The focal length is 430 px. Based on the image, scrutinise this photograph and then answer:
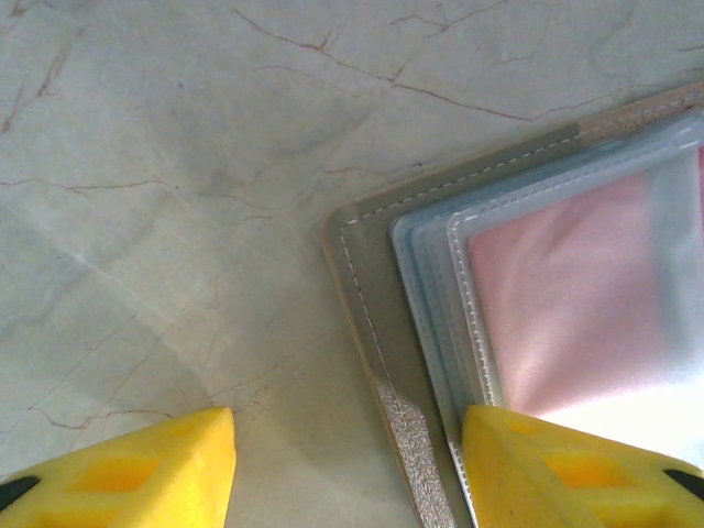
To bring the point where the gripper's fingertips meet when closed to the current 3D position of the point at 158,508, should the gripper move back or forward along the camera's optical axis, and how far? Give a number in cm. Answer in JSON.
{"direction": "back", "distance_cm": 3.6}

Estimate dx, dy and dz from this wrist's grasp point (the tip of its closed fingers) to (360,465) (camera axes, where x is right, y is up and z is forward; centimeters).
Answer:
(0.3, -1.2, 1.0)

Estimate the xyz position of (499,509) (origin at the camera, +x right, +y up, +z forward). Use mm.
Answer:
(27, -42, 74)

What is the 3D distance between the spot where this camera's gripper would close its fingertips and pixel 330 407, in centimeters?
0.7

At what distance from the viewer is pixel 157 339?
86mm

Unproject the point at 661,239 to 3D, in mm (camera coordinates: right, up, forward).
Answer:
(74, 6, 100)

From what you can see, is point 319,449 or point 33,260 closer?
point 33,260

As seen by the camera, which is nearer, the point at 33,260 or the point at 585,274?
the point at 33,260

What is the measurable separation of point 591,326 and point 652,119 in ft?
0.158

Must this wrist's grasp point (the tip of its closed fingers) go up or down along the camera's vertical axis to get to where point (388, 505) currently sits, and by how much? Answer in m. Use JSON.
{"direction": "down", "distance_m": 0.025}

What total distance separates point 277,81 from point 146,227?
0.119ft

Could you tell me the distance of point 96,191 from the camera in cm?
7.8

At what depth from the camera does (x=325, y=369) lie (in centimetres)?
9.5

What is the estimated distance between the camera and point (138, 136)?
7.7 centimetres

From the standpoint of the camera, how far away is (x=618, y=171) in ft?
0.306

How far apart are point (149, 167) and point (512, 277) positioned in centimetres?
7.8

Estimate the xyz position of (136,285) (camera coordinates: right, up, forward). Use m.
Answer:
(-0.040, -0.004, 0.083)

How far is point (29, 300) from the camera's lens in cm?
8.0

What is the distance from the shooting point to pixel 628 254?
0.100 metres

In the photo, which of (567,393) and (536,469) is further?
(567,393)

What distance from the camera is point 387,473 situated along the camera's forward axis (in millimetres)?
104

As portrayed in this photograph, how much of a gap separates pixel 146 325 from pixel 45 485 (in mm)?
32

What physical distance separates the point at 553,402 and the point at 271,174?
86 mm

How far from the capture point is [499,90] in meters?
0.086
